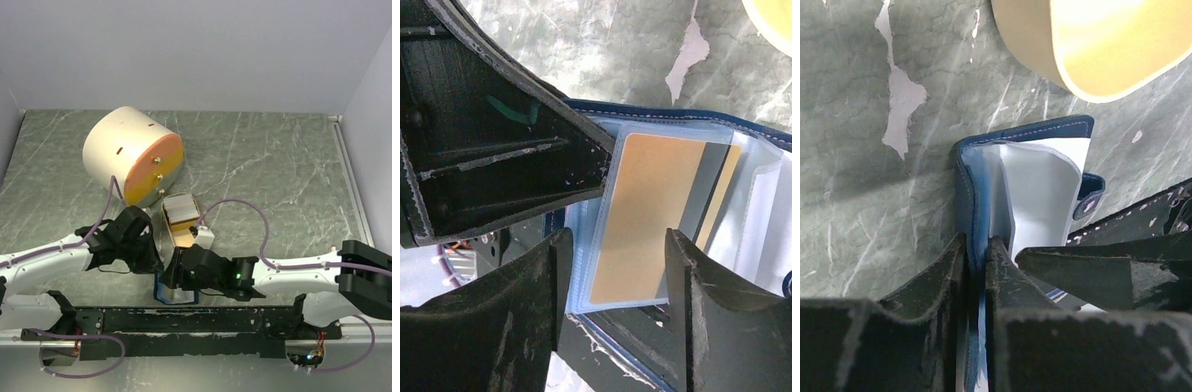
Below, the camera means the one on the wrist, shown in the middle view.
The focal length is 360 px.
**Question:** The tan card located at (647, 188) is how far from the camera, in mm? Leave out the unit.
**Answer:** 143

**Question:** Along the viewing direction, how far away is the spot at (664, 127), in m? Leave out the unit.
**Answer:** 0.139

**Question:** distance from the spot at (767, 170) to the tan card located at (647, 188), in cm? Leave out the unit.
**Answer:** 5.4

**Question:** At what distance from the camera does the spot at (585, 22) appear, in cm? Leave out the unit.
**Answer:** 21.0

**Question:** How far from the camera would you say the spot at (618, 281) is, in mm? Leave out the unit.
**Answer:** 160

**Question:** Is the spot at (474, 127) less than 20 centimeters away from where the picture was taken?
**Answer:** Yes.

